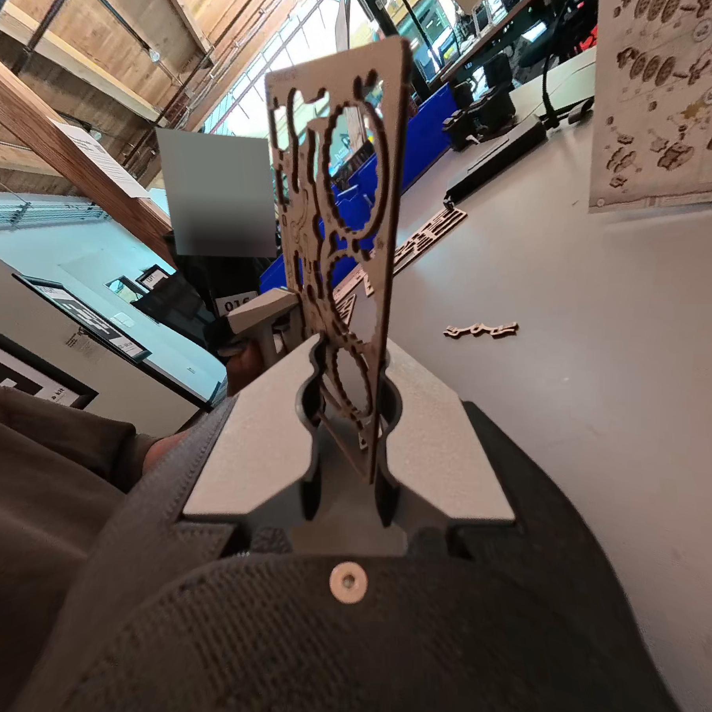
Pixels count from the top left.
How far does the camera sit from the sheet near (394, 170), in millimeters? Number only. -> 85
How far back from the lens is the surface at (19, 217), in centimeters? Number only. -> 352.0
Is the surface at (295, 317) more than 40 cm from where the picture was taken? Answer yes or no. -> no
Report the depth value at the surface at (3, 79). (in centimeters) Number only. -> 142.5
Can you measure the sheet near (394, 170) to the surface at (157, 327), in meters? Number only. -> 5.062
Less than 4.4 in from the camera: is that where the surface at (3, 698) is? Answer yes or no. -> no
